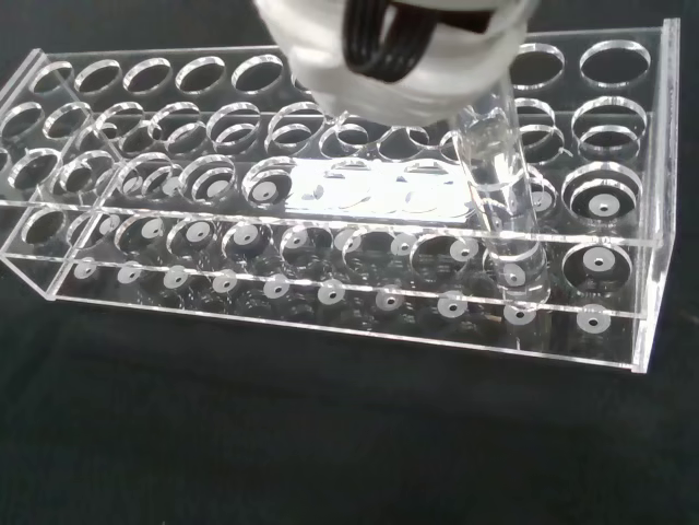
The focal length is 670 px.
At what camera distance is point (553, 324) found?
0.755 feet

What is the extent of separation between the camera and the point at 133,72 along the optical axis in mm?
260

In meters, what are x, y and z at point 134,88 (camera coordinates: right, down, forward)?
(-0.083, -0.067, 0.258)

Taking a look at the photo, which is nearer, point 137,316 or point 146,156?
point 146,156

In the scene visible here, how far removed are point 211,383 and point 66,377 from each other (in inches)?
2.49

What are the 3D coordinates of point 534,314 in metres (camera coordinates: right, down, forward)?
(0.064, 0.018, 0.234)

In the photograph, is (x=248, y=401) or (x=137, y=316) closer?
(x=248, y=401)

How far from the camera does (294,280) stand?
263 mm

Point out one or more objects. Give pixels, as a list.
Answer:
- clear glass test tube (501, 197)

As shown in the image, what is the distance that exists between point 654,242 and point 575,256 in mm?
67

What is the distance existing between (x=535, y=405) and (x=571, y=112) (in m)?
0.092

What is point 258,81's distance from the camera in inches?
9.67

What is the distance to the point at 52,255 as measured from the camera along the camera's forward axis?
264mm

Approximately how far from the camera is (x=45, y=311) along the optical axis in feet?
0.950

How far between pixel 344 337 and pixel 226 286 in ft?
0.190

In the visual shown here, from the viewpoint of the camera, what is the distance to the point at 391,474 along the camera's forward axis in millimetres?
213

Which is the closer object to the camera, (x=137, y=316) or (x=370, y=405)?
(x=370, y=405)

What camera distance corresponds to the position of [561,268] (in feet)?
0.778
